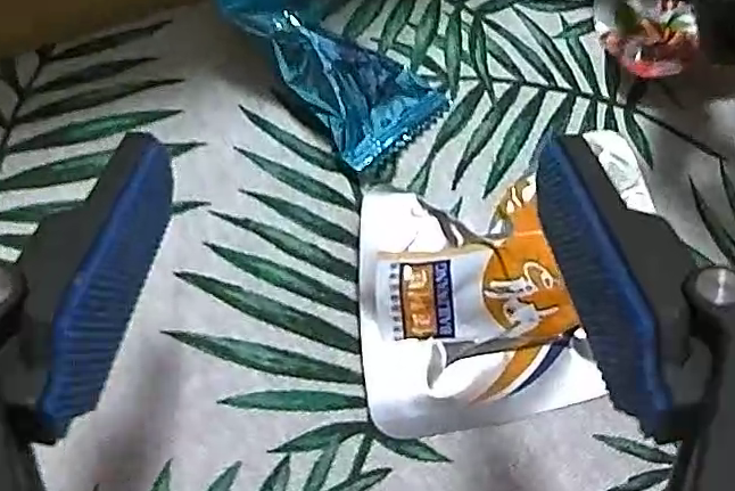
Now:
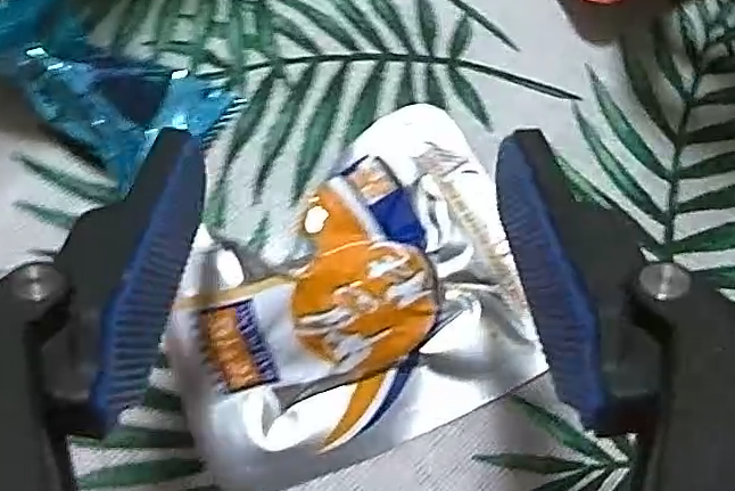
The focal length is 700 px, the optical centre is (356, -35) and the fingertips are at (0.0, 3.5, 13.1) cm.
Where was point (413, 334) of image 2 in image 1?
[570, 317]
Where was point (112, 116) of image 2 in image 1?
[348, 90]
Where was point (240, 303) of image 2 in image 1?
[439, 262]
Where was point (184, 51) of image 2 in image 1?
[407, 53]
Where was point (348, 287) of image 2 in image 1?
[535, 263]
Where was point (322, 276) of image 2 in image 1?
[515, 250]
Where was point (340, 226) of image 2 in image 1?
[529, 215]
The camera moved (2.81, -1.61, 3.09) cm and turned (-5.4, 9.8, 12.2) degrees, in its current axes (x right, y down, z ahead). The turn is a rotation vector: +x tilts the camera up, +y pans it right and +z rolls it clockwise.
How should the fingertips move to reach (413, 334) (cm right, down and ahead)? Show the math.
Match in image 1: (570, 317)
Lens distortion: large, but it has little effect on this depth
Corrected for the turn = (570, 317) rotated by (5.4, -9.8, -12.2) degrees = (496, 189)
Shift in y = 189 - 334 = -145 px
Pixels from centre = 189 - (-35) = 224 px
Depth = (focal length * move down - pixels from centre * move ahead) / shift = (700 * (-1.61) - 224 * 3.09) / (-145) = (-1127 - 692.16) / (-145) = -1819.16 / (-145) = 12.5 cm
Right of the camera ~ 1.1 cm
Down from the camera ~ 7.3 cm
Offset = (right, down, depth) - fingertips = (1.1, 7.3, 12.5) - (0.0, 3.5, 13.1) = (1.1, 3.8, -0.6) cm
Would the fingertips close on that exact spot? no
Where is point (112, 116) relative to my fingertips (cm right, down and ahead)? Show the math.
Match in image 1: (348, 90)
Lens distortion: too large to triangulate
Estimated depth ~ 15.3 cm
Right of the camera ~ -5.7 cm
Down from the camera ~ 3.5 cm
Offset = (right, down, depth) - fingertips = (-5.7, 3.5, 15.3) - (0.0, 3.5, 13.1) = (-5.7, 0.0, 2.2) cm
Would the fingertips close on that exact spot? no
